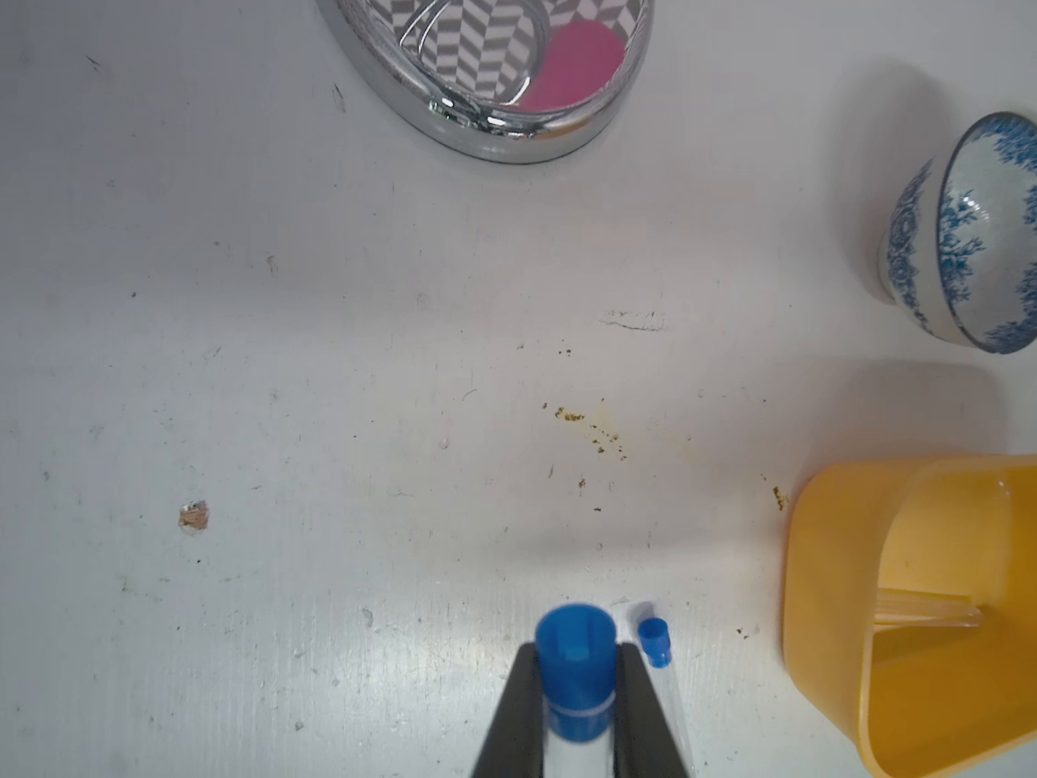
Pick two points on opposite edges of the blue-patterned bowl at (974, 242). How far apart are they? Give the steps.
True size ~ 12.6 cm
Edges: (943, 338), (1030, 121)
Apparent size = sqrt((1030 - 943)**2 + (338 - 121)**2) = 234 px
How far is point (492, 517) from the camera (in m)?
0.221
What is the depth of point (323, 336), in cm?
19.2
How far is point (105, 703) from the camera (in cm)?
17.3
